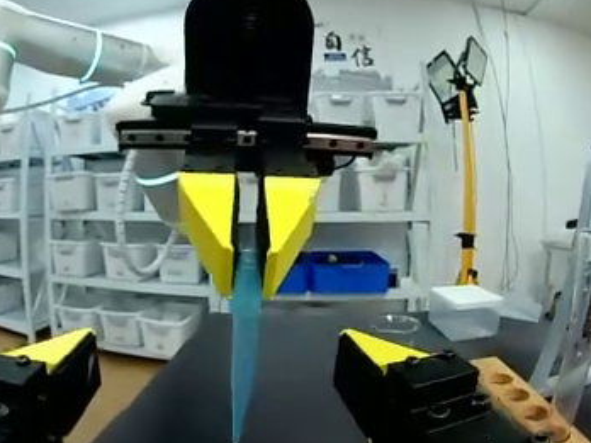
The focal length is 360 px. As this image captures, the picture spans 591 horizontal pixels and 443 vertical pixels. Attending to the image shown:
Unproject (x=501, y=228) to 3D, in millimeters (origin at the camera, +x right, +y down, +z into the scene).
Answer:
(1524, 62, 2309)

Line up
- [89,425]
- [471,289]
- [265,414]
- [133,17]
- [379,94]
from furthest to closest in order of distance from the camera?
[133,17]
[379,94]
[89,425]
[471,289]
[265,414]

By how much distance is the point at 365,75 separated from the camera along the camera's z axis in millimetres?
2372

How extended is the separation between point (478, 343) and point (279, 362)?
0.33m

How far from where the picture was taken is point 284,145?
6.41 inches

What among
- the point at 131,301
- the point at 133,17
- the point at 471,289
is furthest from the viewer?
the point at 133,17

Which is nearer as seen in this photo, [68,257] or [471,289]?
[471,289]

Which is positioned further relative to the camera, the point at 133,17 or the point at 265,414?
the point at 133,17

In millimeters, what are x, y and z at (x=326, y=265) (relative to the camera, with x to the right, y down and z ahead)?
(164, 224, 1827)

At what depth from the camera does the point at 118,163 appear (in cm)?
234.8

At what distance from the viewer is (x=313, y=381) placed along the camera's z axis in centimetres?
43.1

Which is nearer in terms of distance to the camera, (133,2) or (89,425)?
(89,425)

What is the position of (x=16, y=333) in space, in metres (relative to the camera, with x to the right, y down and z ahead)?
(-2.044, 0.896, 2.000)

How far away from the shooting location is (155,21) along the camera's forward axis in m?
2.40

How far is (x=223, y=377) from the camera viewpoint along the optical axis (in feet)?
1.42

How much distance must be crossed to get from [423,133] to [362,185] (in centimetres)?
51.5

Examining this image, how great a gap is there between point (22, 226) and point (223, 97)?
2459mm

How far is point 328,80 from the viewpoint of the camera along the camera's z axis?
2378 millimetres

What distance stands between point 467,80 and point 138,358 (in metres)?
2.55

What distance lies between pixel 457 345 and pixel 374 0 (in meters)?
2.66

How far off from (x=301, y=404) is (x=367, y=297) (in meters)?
1.53

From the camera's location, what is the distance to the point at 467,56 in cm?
153.5

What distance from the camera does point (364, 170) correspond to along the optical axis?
1846 millimetres
